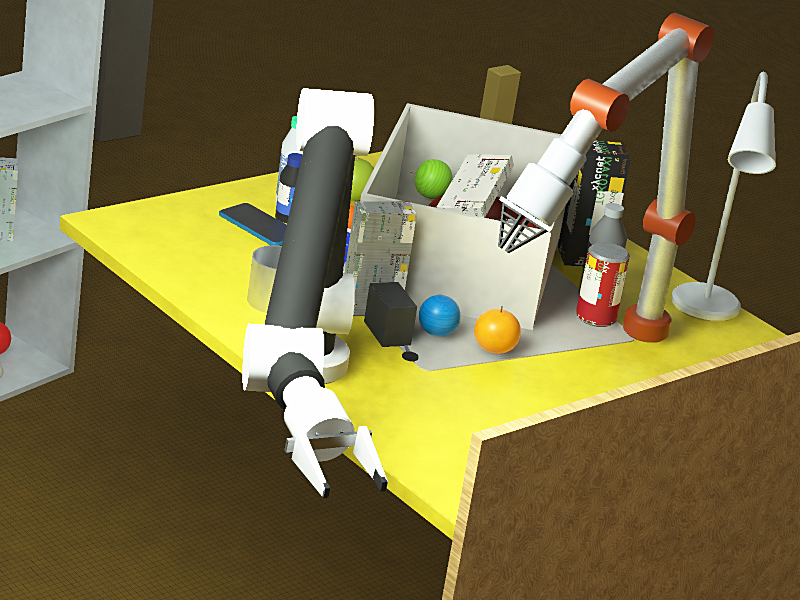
measured depth of the phone at (x=255, y=223)	3.7 m
nearer the camera, the spot at pixel (x=386, y=105) or the spot at pixel (x=701, y=303)	the spot at pixel (x=701, y=303)
range to the box at (x=390, y=314)	3.3 m
